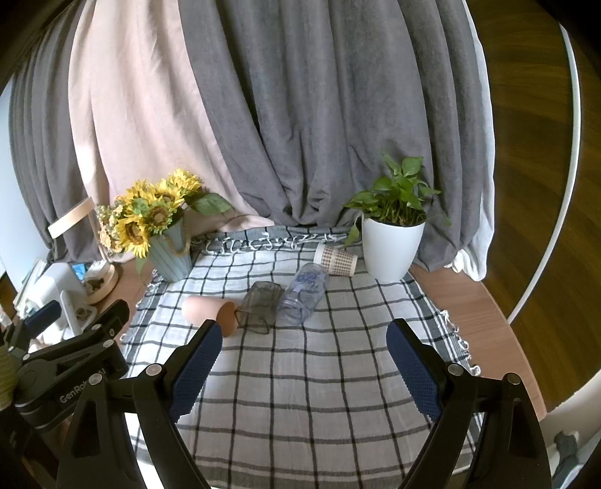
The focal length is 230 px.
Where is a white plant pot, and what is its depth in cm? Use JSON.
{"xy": [389, 246], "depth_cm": 43.6}
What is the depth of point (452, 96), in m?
0.284
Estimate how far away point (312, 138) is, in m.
0.458
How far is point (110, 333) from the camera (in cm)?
10.2
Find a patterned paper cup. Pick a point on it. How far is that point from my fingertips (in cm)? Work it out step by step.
Where the fingertips would meet: at (305, 322), depth ≈ 12.9 cm
Patterned paper cup: at (339, 262), depth ≈ 49.9 cm
Ahead = object depth − fingertip depth = 49.9 − 12.9 = 37.0 cm
Right of the fingertips ≈ 7.6 cm
Down from the fingertips ≈ -2.8 cm
Total distance = √(ahead² + right² + down²) = √(37.0² + 7.6² + (-2.8)²) = 37.9 cm
